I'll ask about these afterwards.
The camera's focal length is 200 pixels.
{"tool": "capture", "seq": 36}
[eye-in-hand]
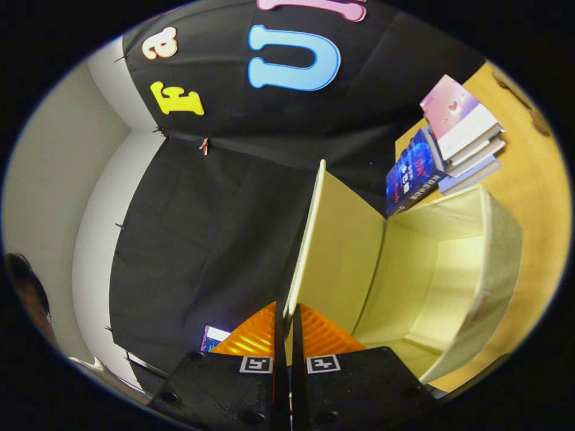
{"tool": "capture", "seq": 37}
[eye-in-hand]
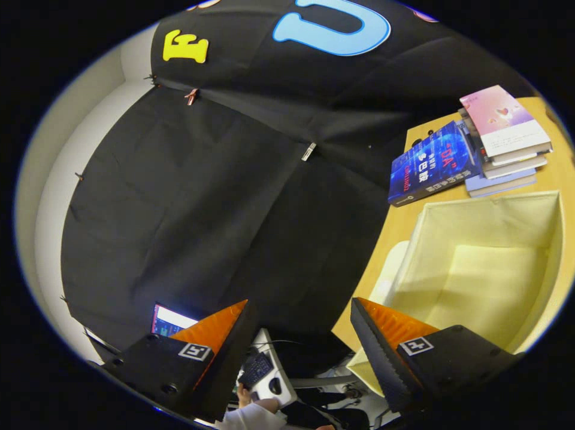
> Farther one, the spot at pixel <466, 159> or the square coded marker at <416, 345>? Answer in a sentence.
Checking the spot at pixel <466, 159> against the square coded marker at <416, 345>, the farther from the camera turns out to be the spot at pixel <466, 159>.
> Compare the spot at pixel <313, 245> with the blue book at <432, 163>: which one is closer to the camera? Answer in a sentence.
Between the spot at pixel <313, 245> and the blue book at <432, 163>, the one more in the foreground is the blue book at <432, 163>.
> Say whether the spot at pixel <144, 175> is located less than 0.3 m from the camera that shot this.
No
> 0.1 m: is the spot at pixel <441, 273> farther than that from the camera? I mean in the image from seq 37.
Yes
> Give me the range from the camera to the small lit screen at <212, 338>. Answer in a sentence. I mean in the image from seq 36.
The small lit screen at <212, 338> is at a depth of 0.704 m.
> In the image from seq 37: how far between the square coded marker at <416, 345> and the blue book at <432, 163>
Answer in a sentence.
Going straight from the square coded marker at <416, 345> to the blue book at <432, 163> covers 0.466 m.
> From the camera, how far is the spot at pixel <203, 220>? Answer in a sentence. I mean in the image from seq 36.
Measured from the camera, the spot at pixel <203, 220> is 0.989 m away.
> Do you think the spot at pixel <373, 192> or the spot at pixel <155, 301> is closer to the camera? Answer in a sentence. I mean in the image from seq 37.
Looking at the spot at pixel <373, 192> and the spot at pixel <155, 301>, what sits nearer the lens is the spot at pixel <155, 301>.
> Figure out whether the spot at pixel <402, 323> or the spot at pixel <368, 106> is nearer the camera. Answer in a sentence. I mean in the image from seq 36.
Of the spot at pixel <368, 106> and the spot at pixel <402, 323>, the lower depth value goes to the spot at pixel <402, 323>.
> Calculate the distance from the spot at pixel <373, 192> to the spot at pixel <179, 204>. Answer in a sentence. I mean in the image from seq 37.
From the spot at pixel <373, 192> to the spot at pixel <179, 204> it is 0.944 m.
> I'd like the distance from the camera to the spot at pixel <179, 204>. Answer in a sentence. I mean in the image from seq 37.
The depth of the spot at pixel <179, 204> is 0.755 m.
